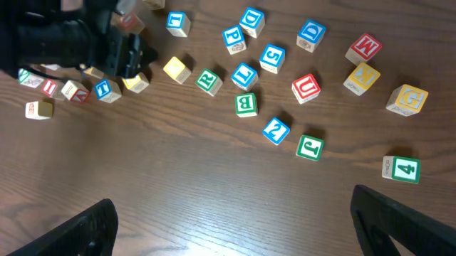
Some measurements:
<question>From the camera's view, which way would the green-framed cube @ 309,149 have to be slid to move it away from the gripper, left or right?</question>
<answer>right</answer>
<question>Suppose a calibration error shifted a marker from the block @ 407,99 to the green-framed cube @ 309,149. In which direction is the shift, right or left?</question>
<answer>left</answer>
